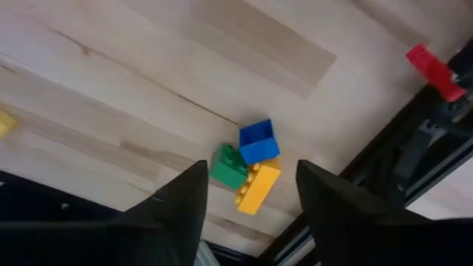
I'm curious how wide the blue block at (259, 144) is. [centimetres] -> 3 cm
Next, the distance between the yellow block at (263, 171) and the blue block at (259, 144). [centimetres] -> 3 cm
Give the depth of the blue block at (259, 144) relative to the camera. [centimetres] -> 20 cm
